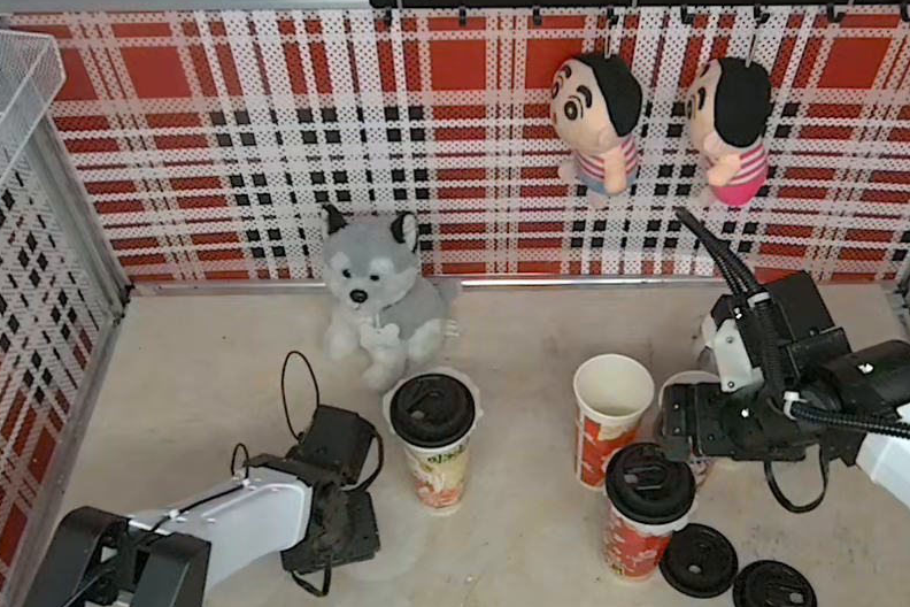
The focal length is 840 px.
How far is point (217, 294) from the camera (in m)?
1.266
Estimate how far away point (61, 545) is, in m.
0.504
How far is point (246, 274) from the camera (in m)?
1.285
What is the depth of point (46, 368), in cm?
109.8
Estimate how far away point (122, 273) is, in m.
1.258
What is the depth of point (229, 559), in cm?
58.1
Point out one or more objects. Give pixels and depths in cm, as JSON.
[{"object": "red paper cup front", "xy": [634, 556], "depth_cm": 87.5}, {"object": "grey white husky plush", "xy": [386, 310], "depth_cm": 104.0}]
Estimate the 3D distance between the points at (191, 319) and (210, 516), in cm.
72.0
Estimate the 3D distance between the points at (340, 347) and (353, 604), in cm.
35.7
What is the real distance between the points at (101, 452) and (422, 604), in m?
0.467
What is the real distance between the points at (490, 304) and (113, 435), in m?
0.535
